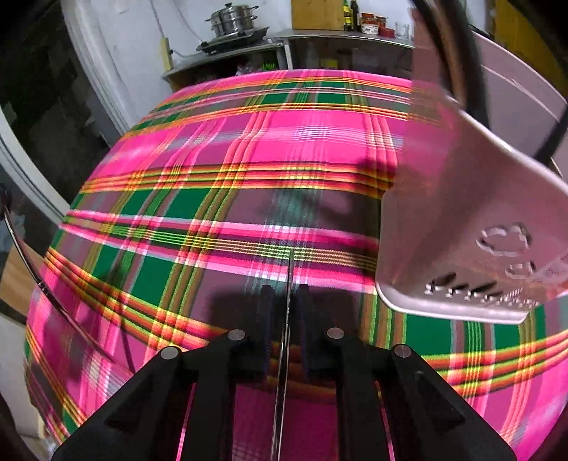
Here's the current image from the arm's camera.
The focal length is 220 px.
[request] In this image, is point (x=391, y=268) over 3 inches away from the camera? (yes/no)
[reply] Yes.
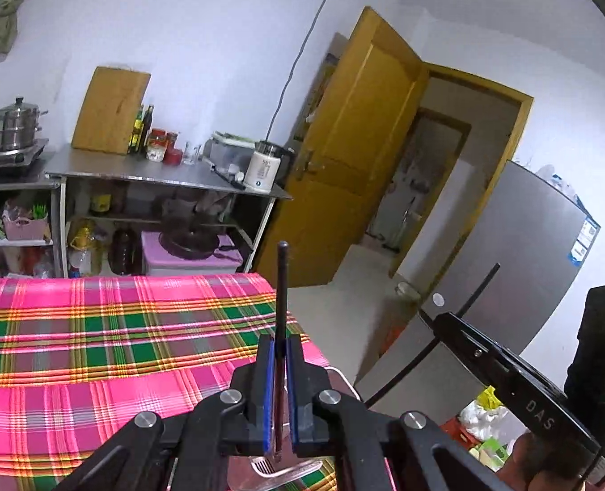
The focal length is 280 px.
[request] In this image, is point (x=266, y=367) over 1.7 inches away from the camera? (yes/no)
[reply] Yes.
